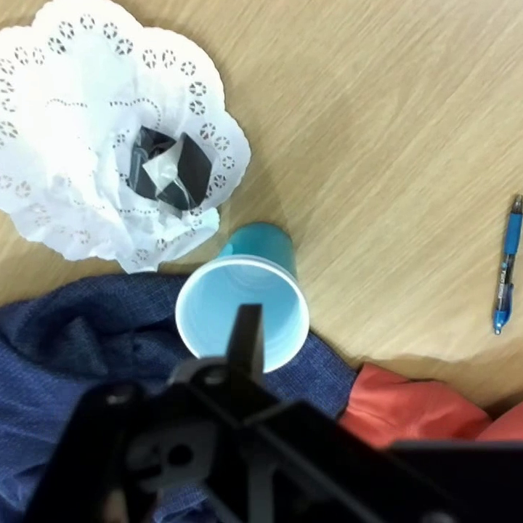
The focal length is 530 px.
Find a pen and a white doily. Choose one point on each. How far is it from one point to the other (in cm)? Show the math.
Pen: at (508, 248), depth ≈ 46.9 cm
White doily: at (67, 138), depth ≈ 44.2 cm
Gap across the image ≈ 38.6 cm
Depth gap = 46.9 − 44.2 = 2.7 cm
Straight-line distance = √(gap across the image² + depth gap²) = √(38.6² + 2.7²) = 38.7 cm
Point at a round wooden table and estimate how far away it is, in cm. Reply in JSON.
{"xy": [387, 108], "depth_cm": 43.6}
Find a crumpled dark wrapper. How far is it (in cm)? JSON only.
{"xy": [191, 170], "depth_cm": 42.8}
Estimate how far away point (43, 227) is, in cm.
45.8
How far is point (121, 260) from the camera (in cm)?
46.4
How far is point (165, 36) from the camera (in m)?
0.42
